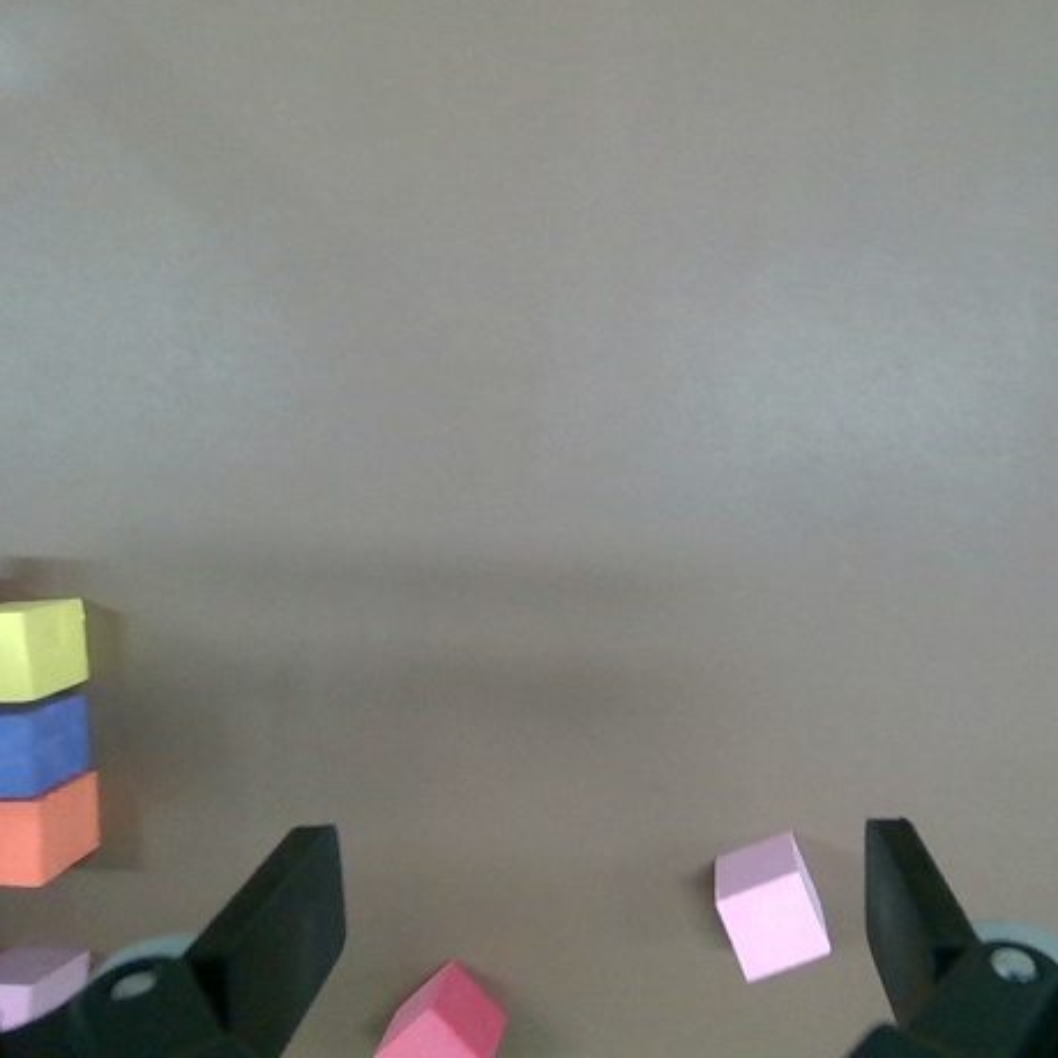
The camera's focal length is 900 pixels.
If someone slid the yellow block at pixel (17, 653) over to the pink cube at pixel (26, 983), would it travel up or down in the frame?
Down.
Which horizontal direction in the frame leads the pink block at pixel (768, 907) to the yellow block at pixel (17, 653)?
Left.
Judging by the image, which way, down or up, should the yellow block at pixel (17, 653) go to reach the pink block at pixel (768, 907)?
Down.
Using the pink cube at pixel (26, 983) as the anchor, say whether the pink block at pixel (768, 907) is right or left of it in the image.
Right.
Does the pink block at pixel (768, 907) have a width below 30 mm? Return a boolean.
False
